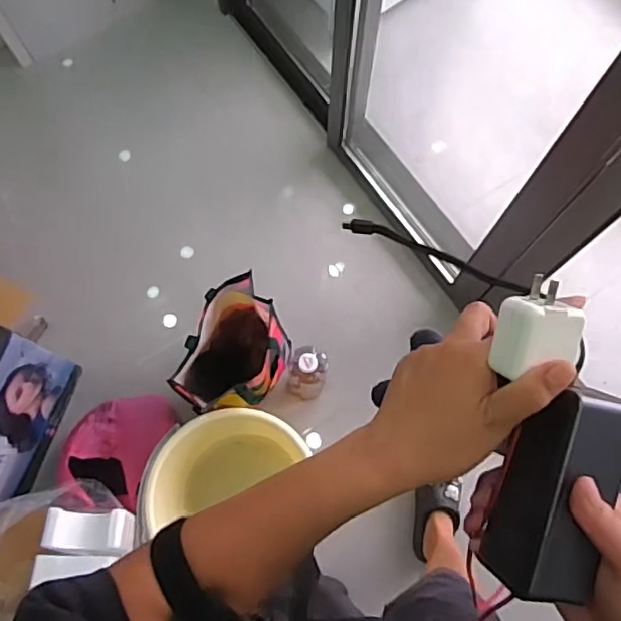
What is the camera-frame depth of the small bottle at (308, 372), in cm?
140.2
